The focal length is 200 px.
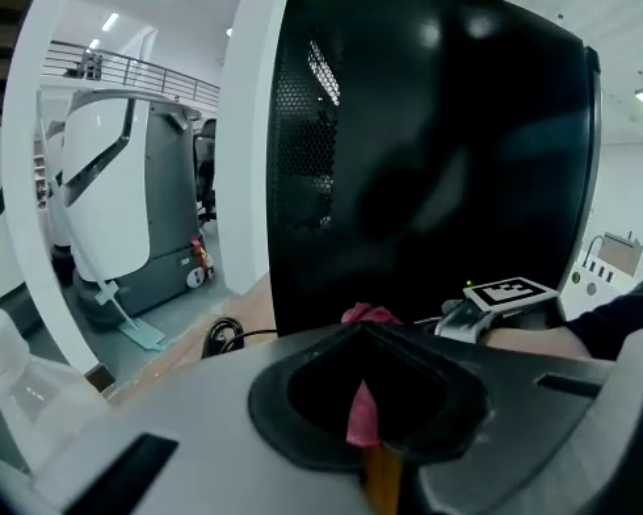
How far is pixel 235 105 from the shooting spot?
769 mm

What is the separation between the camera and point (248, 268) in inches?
44.39

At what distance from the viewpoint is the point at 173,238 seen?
101.1 cm

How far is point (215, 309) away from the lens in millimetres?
1058

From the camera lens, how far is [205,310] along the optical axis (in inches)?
40.78

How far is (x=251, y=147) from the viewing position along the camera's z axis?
825 millimetres

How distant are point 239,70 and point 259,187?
23.57 inches

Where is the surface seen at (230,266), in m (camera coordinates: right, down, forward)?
(-0.544, 0.060, 1.177)

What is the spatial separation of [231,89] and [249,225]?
0.69 meters

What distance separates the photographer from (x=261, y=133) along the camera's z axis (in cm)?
84.2

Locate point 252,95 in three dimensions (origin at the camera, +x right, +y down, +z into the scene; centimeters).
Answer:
(-34.8, -71.6, 72.0)

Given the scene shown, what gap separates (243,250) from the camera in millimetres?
1088

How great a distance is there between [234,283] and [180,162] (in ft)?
2.48

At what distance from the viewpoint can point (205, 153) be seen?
5.389 feet

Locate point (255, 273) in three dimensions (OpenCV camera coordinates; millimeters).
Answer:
(-373, 96, 1131)
